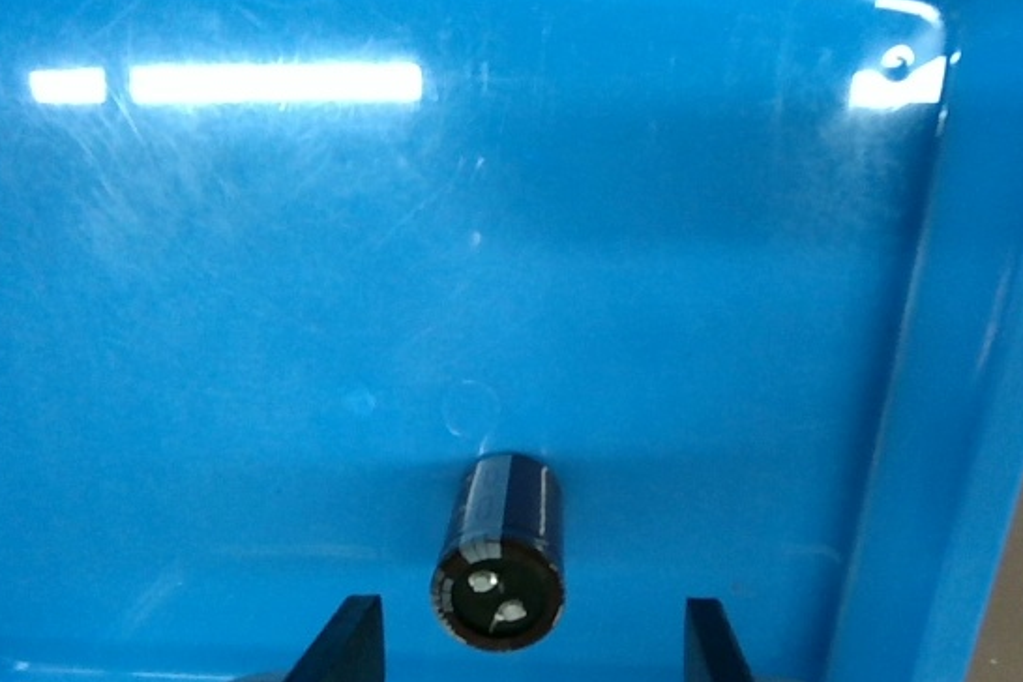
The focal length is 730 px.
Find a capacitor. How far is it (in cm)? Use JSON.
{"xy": [501, 551], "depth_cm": 16.1}
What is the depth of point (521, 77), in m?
0.170
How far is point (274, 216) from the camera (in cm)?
17.8
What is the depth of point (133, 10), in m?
0.162
